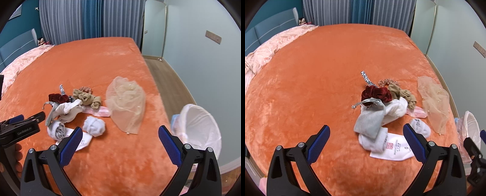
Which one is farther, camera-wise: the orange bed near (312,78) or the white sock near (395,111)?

the orange bed

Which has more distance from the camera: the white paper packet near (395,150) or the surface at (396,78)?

the surface at (396,78)

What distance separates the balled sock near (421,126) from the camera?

0.186m

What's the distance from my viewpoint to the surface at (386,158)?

0.176m

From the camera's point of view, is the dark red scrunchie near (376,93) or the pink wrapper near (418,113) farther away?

the pink wrapper

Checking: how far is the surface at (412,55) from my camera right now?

0.500m

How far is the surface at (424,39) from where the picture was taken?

1.396m

